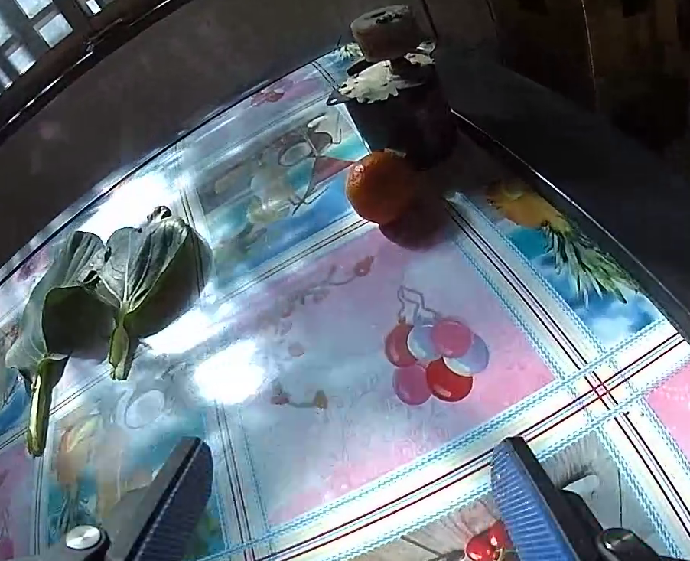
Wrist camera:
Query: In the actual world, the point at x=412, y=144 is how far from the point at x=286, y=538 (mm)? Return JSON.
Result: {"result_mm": 207}
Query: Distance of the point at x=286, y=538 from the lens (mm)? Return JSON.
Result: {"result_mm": 158}
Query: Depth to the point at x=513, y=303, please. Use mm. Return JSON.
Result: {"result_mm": 187}
